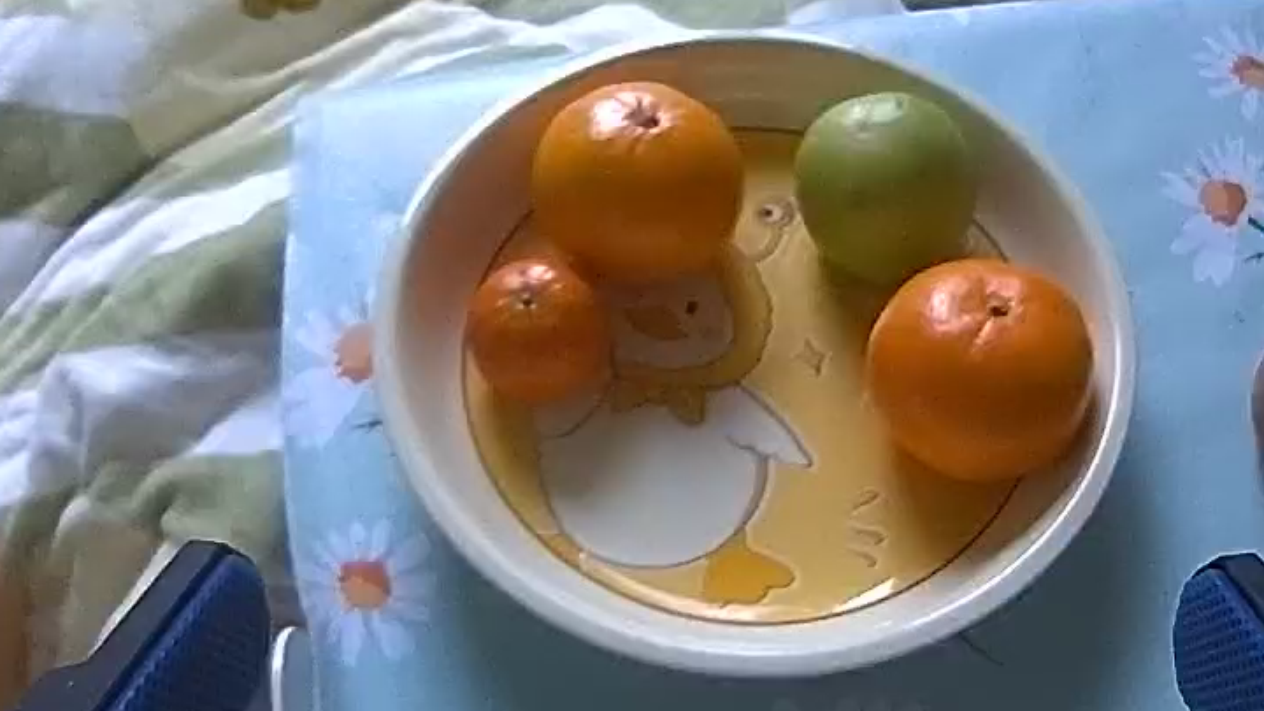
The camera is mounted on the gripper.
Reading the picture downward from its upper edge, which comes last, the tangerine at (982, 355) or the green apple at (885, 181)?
the tangerine
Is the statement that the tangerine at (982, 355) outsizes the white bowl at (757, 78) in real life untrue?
yes
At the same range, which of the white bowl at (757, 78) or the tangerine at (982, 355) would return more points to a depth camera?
the white bowl
